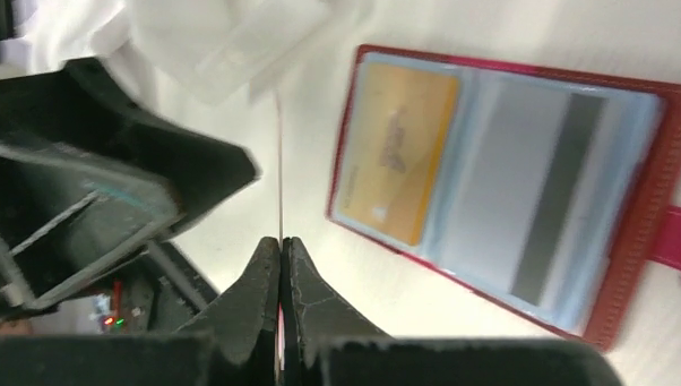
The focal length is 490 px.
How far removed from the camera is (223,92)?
1.042ft

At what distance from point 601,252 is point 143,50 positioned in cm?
27.5

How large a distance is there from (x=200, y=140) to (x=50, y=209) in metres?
0.064

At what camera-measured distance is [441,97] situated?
236 mm

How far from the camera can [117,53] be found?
1.506ft

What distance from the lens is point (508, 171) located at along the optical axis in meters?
0.216

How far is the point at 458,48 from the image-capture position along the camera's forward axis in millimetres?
239

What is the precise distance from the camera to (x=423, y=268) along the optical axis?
25.9 cm

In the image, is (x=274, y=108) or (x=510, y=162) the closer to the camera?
(x=510, y=162)

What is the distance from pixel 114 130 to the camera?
211mm

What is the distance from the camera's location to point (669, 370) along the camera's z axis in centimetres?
19.1

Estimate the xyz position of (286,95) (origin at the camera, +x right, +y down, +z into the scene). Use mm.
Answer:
(-36, -65, 323)

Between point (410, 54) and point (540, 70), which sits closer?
point (540, 70)

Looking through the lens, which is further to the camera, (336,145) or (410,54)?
(336,145)

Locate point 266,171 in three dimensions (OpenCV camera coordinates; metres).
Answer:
(-0.053, -0.015, 0.342)

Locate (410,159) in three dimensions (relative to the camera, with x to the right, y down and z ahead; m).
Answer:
(0.034, -0.017, 0.250)

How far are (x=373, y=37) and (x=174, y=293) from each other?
0.296m

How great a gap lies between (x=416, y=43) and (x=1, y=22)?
0.673ft

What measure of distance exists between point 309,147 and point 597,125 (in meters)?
0.166

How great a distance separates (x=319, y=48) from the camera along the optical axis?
11.81 inches

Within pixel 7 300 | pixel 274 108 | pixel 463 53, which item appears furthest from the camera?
pixel 274 108

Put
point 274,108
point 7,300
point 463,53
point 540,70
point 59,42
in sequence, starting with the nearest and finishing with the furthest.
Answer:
point 540,70, point 463,53, point 7,300, point 274,108, point 59,42

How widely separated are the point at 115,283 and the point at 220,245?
18.8 cm
